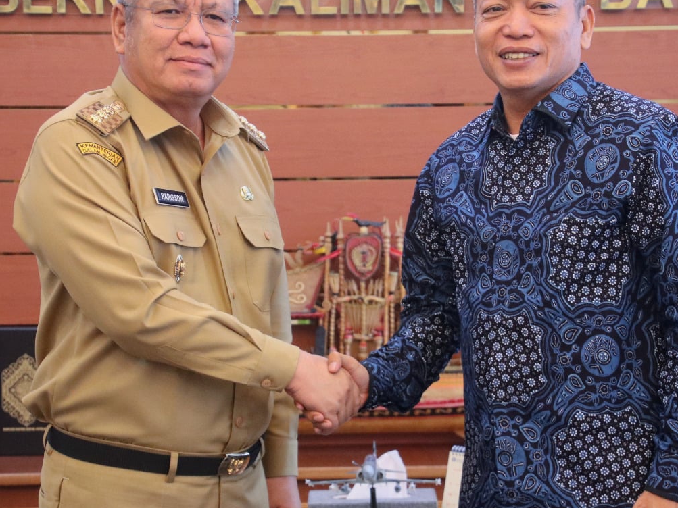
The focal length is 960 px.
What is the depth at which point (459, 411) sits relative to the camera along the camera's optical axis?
3.26 meters

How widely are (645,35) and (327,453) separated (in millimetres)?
1904

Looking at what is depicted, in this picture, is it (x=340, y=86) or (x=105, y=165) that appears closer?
(x=105, y=165)

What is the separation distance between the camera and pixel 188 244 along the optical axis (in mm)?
1790

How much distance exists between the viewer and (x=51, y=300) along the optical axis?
5.94 ft

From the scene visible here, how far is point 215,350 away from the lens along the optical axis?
1.70 meters

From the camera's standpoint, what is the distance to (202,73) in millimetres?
1811

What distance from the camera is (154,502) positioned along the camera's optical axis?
1.72 metres

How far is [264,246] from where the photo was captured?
1.93m

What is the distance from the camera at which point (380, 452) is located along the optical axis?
11.3ft

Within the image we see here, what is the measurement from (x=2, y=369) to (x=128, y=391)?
1.77 metres

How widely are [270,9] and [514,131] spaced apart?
187 centimetres

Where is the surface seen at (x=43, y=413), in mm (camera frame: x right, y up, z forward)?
(-556, -301, 1831)

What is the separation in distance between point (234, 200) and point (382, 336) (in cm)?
143

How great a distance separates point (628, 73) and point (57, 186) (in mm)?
2387

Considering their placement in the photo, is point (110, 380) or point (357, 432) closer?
point (110, 380)

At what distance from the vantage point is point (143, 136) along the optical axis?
1.80 meters

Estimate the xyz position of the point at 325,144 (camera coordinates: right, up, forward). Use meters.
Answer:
(-0.05, 0.40, 3.49)

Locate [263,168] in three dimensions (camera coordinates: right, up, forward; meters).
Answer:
(-0.17, 0.19, 2.11)

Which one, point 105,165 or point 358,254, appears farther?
point 358,254

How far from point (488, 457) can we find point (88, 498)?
714 mm
